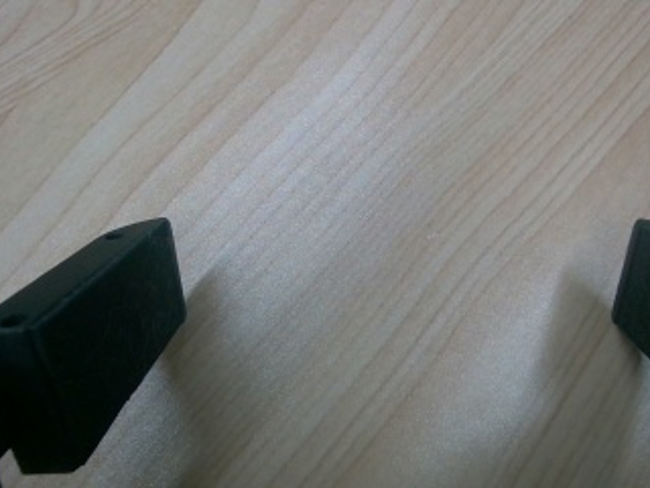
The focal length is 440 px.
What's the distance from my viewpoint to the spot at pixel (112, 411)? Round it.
7 cm

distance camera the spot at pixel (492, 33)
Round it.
12 cm

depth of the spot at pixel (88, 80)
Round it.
13 cm

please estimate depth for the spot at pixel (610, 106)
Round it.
11 cm

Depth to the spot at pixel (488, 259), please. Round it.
10 cm

